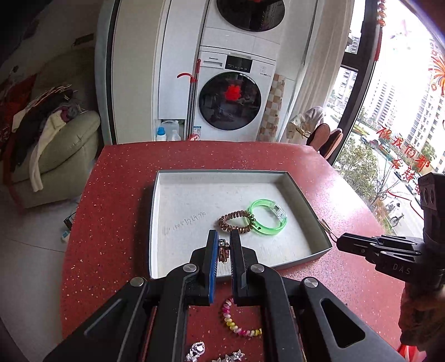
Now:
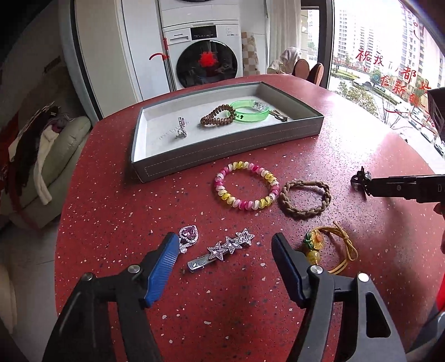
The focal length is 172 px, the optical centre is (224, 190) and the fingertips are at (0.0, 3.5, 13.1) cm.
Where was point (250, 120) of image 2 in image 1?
[266, 233]
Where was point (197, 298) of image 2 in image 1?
out of view
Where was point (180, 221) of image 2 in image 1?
[190, 334]
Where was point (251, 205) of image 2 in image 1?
[248, 334]
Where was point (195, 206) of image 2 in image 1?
[204, 324]
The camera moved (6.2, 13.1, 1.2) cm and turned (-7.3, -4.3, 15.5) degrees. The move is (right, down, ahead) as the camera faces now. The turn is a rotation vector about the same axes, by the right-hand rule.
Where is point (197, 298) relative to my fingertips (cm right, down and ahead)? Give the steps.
In image 1: out of view, so can't triangulate
Estimated depth ≈ 11.8 cm
Right of the camera ≈ -2.1 cm
Down from the camera ≈ 8.7 cm
From the fingertips = (right, down, depth) - fingertips = (-2.1, 8.7, 11.8) - (0.0, 3.5, 13.1) = (-2.1, 5.2, -1.3) cm
Is that point where the fingertips would close? no
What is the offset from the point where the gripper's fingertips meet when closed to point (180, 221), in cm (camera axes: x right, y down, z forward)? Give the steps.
In image 1: (190, 334)
Lens distortion: too large to triangulate
Estimated depth ≈ 16.7 cm
Right of the camera ≈ -4.5 cm
Down from the camera ≈ 3.1 cm
From the fingertips = (right, down, depth) - fingertips = (-4.5, 3.1, 16.7) - (0.0, 3.5, 13.1) = (-4.5, -0.4, 3.6) cm
Is that point where the fingertips would close? no
